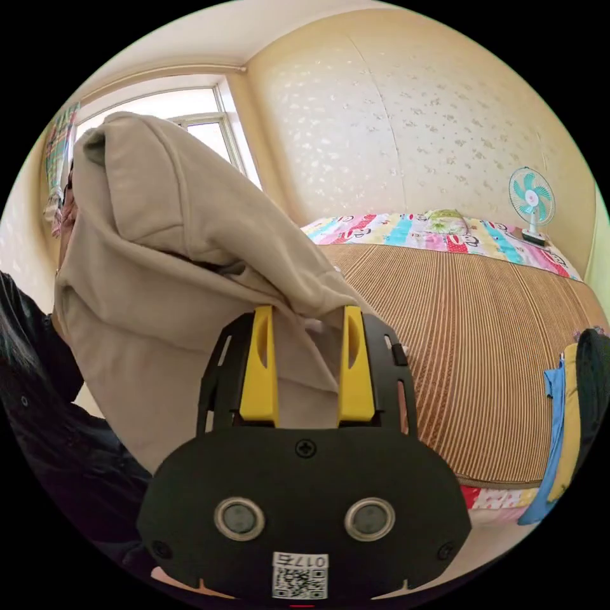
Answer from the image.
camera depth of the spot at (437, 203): 1.15m
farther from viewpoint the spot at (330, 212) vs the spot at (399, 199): the spot at (330, 212)
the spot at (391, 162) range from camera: 1.16m
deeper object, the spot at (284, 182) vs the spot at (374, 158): the spot at (284, 182)
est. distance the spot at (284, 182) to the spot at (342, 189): 0.78m
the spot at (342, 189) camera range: 1.60m
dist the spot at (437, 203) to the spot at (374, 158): 0.72m
